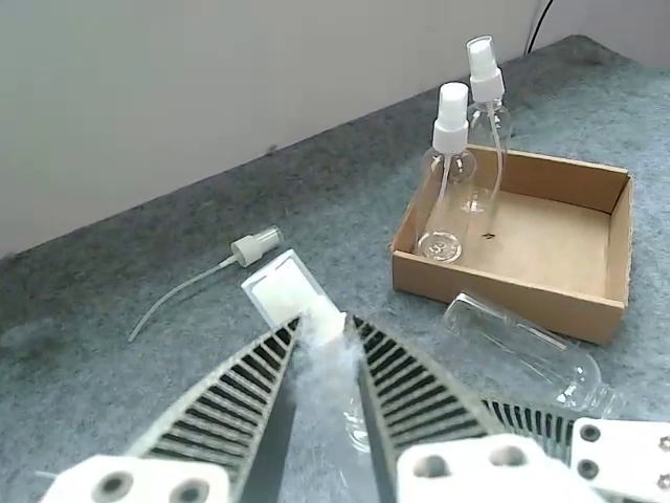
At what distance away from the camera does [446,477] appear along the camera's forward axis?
76 millimetres

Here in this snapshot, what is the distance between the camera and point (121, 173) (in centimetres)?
44.5

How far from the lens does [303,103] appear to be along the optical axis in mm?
504

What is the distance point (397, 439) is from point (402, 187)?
0.39 m

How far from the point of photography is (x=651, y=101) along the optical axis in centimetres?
52.8

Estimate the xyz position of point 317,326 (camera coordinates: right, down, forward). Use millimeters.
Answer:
(-5, 20, 127)

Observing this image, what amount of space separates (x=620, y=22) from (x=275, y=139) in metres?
0.57

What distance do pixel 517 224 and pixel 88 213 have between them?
0.39 m

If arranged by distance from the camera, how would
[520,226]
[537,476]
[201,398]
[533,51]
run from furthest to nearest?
[533,51] → [520,226] → [201,398] → [537,476]

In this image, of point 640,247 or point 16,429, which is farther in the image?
point 640,247

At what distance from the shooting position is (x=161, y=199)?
0.47 metres

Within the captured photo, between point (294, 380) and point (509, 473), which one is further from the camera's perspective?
point (294, 380)

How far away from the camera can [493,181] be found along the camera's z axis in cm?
41.3

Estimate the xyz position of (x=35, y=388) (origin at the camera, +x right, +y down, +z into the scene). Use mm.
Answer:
(-212, 97, 334)

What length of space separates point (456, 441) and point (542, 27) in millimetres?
686

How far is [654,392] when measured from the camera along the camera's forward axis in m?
0.29

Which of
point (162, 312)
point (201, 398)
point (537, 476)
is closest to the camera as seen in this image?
point (537, 476)

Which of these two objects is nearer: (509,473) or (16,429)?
(509,473)

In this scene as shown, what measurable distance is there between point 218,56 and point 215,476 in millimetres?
421

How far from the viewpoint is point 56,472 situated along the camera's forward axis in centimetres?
29.0

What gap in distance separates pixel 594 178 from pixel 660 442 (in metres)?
0.32

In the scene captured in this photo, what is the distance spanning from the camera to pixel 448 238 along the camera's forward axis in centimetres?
38.5

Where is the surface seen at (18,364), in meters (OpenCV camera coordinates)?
(-0.234, 0.083, 0.350)
